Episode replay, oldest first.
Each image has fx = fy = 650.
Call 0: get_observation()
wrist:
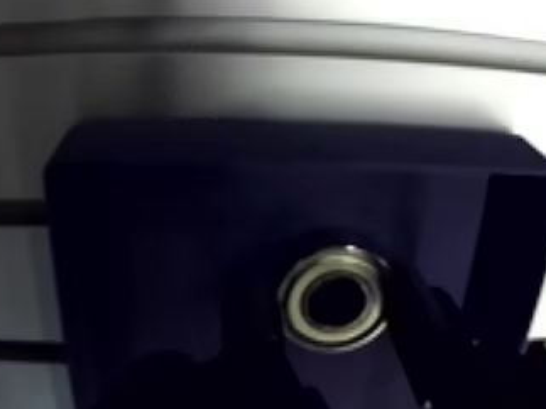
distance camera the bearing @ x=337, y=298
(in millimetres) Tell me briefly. Roughly 179 mm.
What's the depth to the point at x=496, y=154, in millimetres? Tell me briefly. Close to 158 mm.
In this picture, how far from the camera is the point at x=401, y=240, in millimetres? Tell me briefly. About 181 mm.
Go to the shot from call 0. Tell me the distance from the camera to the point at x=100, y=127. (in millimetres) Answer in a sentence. I'd estimate 157 mm.
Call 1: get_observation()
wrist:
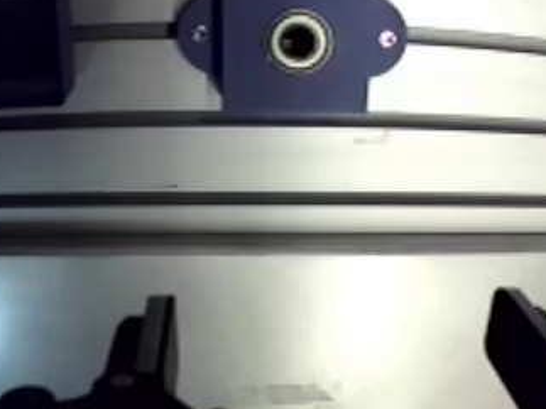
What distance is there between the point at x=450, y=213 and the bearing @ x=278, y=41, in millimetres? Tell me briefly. approx 160 mm
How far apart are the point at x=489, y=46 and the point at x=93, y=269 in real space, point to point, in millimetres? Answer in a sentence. I'd say 266 mm.
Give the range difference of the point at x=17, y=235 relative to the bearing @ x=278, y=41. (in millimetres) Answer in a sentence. That's about 67 mm.
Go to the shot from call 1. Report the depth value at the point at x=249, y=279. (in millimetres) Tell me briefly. Roughly 393 mm.
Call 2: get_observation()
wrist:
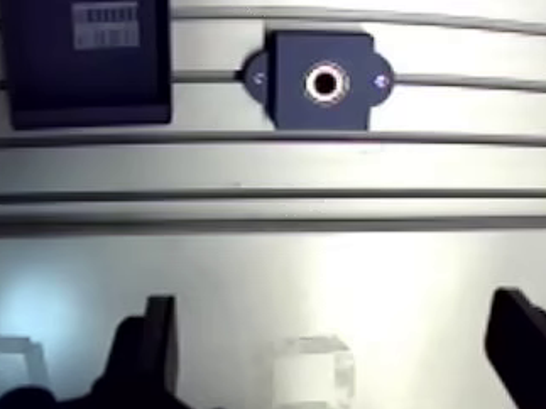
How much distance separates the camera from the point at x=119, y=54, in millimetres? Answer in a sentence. It's roughly 479 mm from the lens.
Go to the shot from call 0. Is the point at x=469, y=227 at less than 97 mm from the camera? No
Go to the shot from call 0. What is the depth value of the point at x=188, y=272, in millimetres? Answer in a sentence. I'd estimate 181 mm.
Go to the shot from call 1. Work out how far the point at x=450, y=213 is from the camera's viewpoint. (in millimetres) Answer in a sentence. It's 394 mm away.
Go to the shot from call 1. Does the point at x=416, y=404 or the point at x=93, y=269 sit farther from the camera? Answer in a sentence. That would be the point at x=416, y=404.
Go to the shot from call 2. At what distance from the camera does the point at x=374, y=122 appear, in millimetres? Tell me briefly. Roughly 528 mm.
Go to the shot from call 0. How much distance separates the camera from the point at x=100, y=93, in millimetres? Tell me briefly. Approximately 163 mm.
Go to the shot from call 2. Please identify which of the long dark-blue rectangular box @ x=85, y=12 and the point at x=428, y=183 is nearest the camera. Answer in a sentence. The long dark-blue rectangular box @ x=85, y=12 is closer.
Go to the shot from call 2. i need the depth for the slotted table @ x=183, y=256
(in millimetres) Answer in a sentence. It's 547 mm away.
